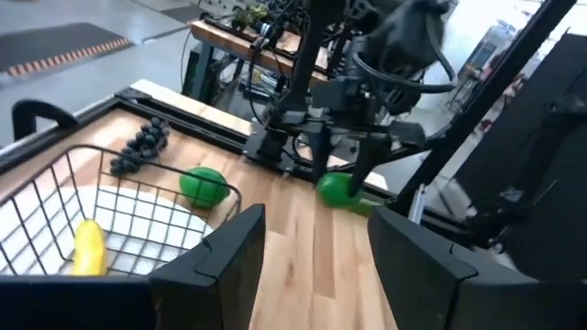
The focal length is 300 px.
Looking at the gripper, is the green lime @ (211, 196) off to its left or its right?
left
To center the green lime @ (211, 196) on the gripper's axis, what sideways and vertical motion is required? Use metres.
left: 0.157, then down: 0.168
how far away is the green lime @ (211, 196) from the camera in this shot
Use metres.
0.514
